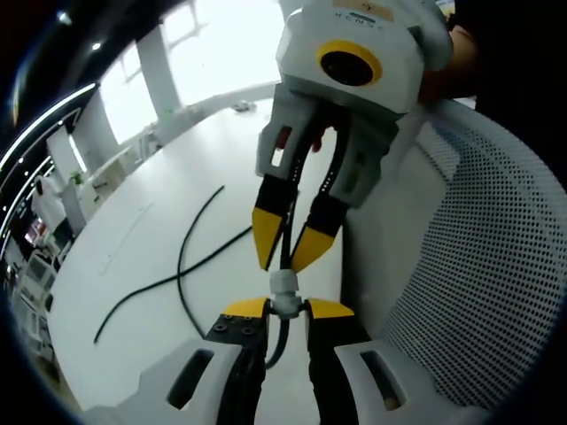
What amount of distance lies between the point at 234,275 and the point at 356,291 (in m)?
0.182

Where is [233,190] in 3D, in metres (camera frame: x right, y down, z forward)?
(-0.130, -0.059, 0.445)

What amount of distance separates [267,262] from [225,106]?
97.57 inches

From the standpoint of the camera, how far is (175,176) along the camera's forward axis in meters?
0.600

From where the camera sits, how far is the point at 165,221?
406 mm

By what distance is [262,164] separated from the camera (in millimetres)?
118

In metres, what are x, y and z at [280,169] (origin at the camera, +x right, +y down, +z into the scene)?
(-0.004, -0.029, 0.117)

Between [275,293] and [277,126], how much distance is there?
0.110 metres

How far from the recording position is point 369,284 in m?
0.218

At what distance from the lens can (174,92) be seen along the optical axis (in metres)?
1.765

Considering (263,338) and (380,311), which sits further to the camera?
(380,311)

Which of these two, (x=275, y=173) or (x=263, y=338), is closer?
(x=263, y=338)

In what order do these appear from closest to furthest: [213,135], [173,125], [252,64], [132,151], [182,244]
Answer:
[182,244] → [213,135] → [173,125] → [252,64] → [132,151]

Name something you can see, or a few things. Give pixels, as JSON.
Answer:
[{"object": "cable gland", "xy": [285, 292]}]

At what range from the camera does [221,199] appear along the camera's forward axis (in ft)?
1.396

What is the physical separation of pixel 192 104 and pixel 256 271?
8.463 ft

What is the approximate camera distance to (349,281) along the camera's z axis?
25.3 centimetres

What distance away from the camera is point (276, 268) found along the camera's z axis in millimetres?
269
